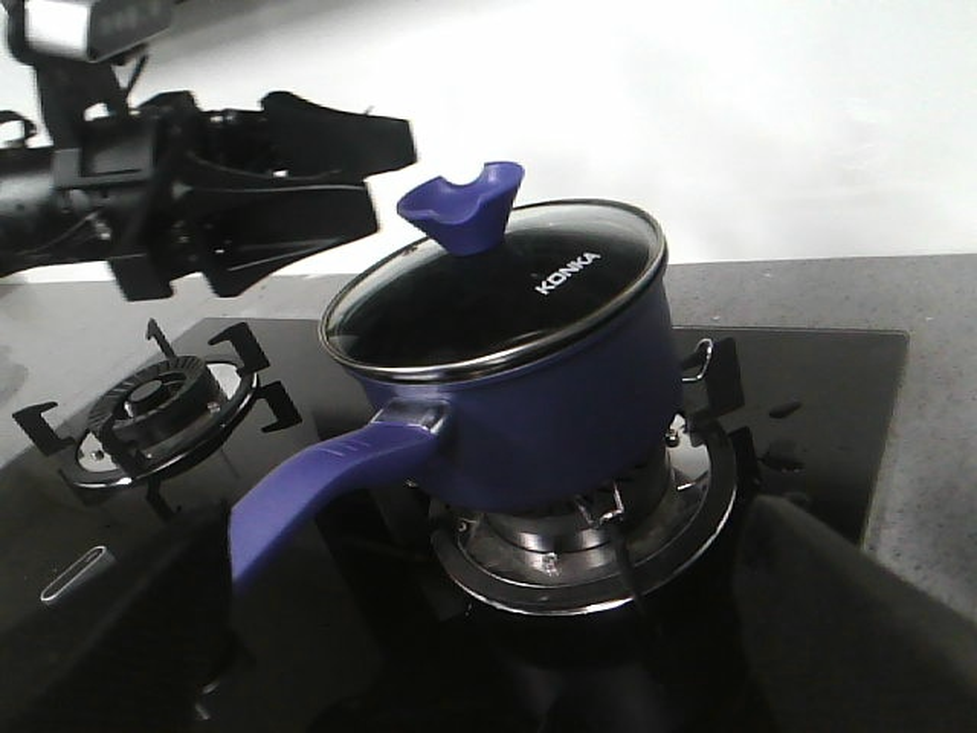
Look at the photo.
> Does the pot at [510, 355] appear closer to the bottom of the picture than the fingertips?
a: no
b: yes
a: no
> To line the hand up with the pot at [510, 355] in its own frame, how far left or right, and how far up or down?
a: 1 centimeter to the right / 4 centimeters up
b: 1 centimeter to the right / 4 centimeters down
b: 1 centimeter to the right / 4 centimeters down
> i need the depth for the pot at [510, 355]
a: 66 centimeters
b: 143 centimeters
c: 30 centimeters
c: 30 centimeters
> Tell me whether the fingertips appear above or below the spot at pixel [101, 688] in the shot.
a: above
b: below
a: above
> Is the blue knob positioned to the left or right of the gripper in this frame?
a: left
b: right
a: left
